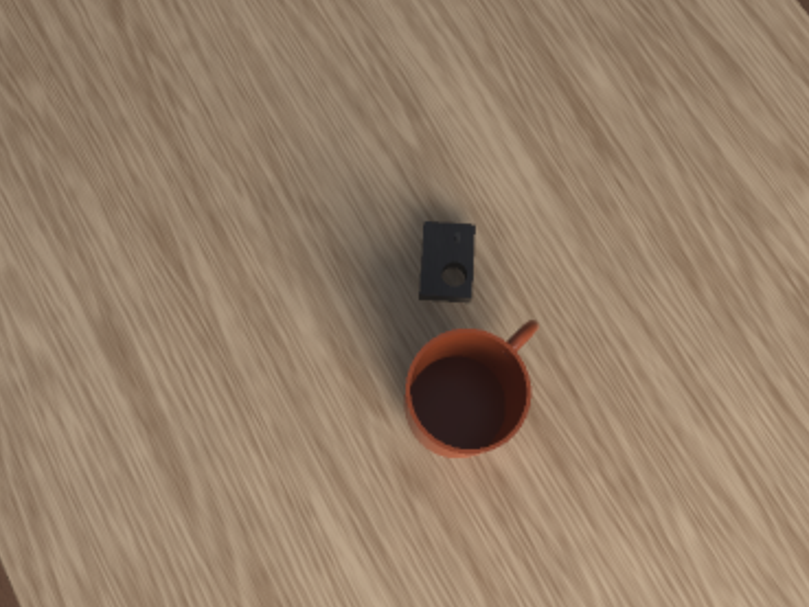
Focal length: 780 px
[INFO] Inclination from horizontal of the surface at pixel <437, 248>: 0°
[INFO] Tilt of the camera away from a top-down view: 13°
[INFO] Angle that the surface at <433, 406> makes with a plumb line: 90°
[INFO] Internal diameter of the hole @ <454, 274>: 0.021m
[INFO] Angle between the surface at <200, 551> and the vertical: 90°
